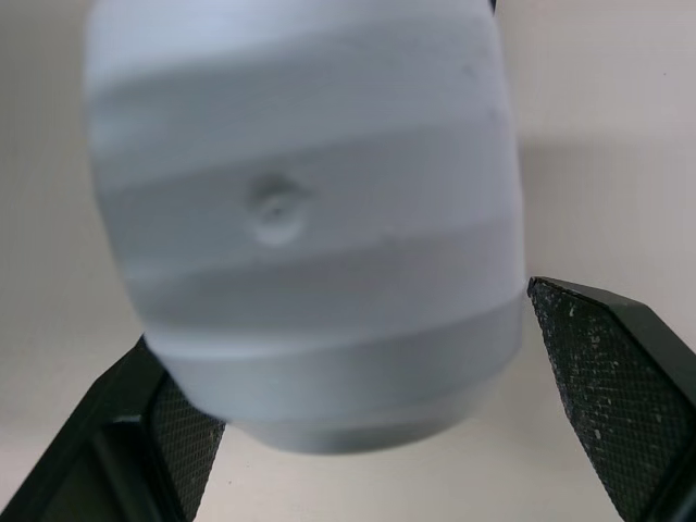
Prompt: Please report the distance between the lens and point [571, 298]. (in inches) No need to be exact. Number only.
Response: 3

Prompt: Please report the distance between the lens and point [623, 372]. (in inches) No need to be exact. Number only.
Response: 3

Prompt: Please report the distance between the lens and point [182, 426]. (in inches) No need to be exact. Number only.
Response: 3

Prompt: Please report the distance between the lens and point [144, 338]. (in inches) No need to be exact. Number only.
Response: 3

